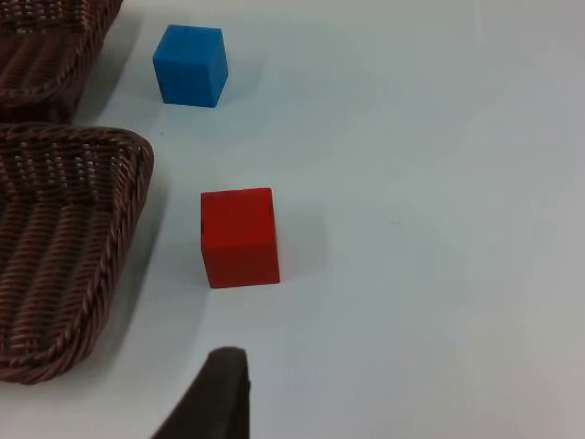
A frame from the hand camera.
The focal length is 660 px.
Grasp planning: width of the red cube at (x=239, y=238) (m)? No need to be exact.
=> 0.05 m
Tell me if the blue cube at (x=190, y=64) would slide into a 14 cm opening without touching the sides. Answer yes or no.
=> yes
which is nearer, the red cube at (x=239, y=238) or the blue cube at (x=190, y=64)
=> the red cube
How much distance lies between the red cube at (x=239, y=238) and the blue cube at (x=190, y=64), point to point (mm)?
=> 193 mm
